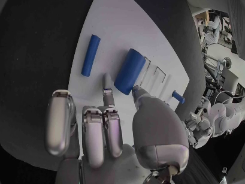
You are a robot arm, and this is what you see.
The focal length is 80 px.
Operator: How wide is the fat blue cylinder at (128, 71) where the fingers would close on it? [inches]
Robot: 1.2 in.
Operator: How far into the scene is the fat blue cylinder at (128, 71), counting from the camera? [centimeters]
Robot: 12.5 cm.
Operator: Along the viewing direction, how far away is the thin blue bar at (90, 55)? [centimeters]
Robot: 10.3 cm.
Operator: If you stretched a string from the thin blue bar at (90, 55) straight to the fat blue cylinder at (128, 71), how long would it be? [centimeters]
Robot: 6.2 cm.
